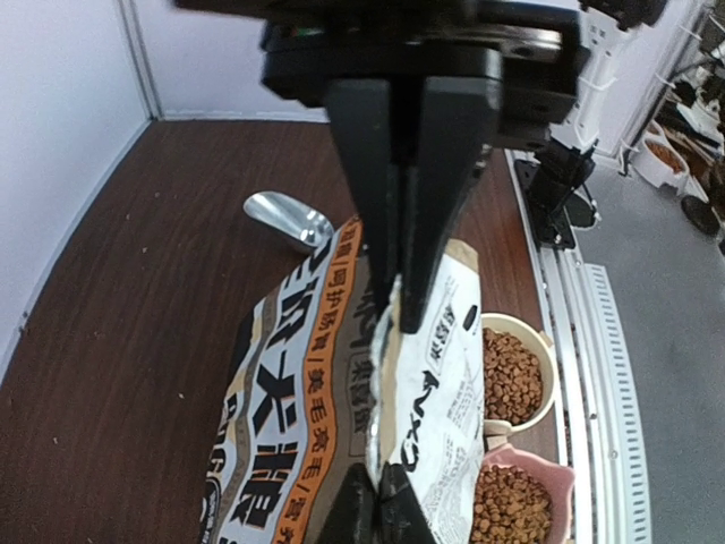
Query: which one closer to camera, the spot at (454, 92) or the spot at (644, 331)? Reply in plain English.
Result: the spot at (454, 92)
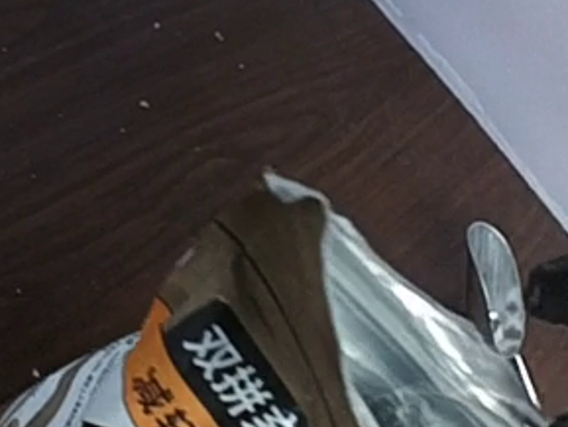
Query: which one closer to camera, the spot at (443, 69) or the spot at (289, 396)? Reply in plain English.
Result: the spot at (289, 396)
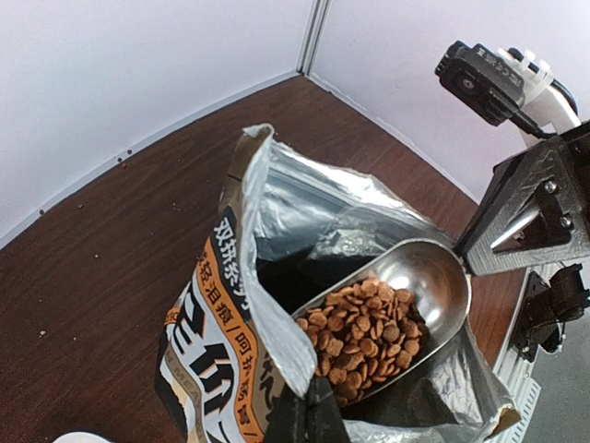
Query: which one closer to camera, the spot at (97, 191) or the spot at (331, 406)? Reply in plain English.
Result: the spot at (331, 406)
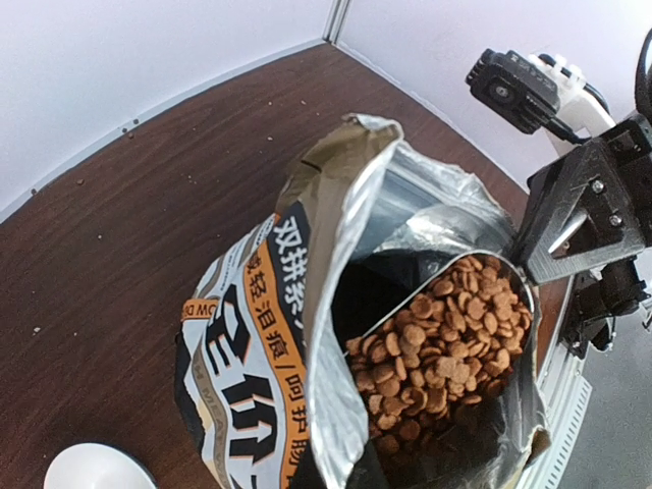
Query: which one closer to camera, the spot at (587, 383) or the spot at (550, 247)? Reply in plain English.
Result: the spot at (550, 247)
